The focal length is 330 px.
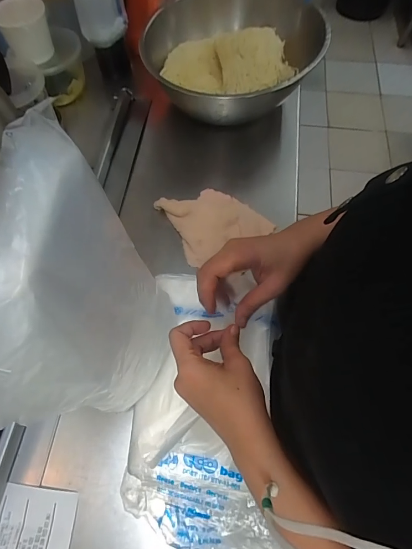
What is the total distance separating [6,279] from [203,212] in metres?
0.39

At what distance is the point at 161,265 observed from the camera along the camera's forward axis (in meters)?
0.53

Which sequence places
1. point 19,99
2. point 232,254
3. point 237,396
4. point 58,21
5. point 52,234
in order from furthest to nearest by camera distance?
point 58,21 > point 19,99 > point 232,254 > point 237,396 > point 52,234

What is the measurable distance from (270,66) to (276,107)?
66mm

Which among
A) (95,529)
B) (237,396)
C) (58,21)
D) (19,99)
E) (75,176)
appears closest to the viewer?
(75,176)

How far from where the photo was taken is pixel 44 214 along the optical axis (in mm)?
209

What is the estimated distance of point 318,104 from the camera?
177.5 centimetres

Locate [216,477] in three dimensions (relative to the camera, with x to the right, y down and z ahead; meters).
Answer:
(0.010, 0.235, 0.389)

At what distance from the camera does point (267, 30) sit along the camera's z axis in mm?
622

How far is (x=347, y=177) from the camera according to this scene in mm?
1644

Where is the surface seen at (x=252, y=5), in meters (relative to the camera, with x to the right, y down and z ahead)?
(0.086, -0.522, 0.662)

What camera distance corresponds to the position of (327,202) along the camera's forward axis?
1.64 m

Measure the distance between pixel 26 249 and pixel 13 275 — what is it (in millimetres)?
18

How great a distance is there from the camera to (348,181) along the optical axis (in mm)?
1642

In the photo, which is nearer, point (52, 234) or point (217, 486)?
point (52, 234)

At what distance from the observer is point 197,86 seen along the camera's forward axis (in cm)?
61.3

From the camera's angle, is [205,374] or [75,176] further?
[205,374]

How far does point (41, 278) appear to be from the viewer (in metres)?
0.20

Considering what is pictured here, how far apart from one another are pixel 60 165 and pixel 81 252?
0.06m

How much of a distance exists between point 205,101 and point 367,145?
1428mm

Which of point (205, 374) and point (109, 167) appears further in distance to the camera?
point (109, 167)

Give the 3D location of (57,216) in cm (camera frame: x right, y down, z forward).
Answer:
(-10.1, -3.9, 21.5)

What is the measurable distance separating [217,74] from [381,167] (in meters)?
1.35
